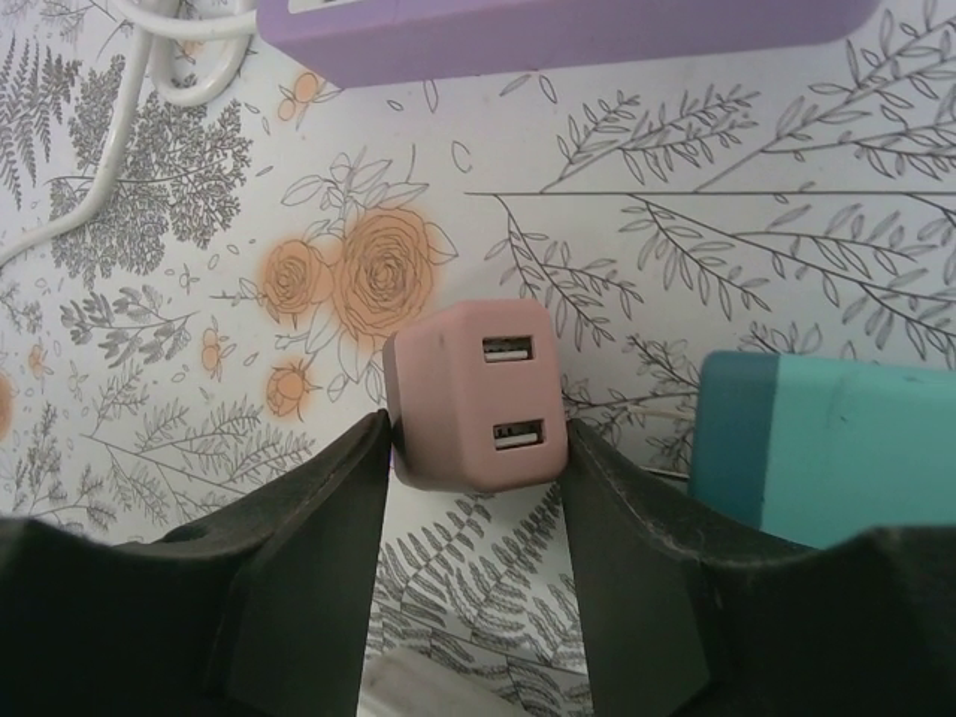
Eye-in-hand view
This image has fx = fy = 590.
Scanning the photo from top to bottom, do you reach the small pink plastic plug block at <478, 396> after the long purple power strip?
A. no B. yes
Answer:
B
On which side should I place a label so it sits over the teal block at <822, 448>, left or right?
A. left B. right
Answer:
B
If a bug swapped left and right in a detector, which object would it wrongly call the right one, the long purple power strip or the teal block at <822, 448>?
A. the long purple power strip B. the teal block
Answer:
A
